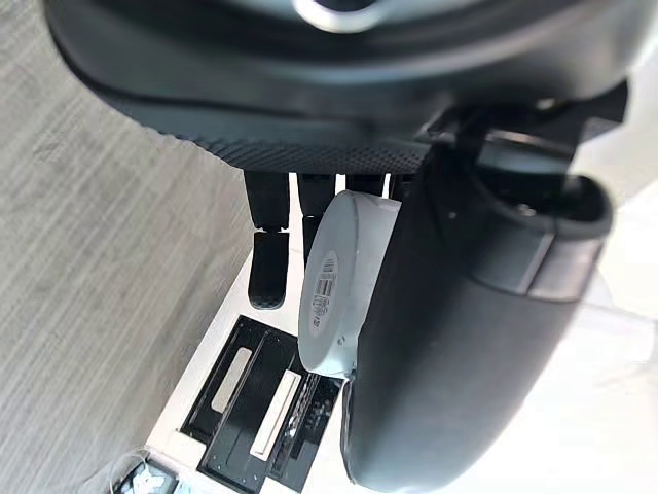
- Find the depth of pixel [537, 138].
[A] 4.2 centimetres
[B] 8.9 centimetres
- A
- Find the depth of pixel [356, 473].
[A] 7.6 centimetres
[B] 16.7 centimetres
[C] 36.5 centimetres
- A
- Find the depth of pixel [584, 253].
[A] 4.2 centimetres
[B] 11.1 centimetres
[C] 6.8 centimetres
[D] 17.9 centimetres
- A
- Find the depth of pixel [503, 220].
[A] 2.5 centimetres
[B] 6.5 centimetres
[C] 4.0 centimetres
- C
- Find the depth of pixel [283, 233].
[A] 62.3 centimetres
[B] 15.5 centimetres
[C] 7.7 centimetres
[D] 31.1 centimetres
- B
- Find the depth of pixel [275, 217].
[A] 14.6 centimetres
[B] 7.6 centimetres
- A
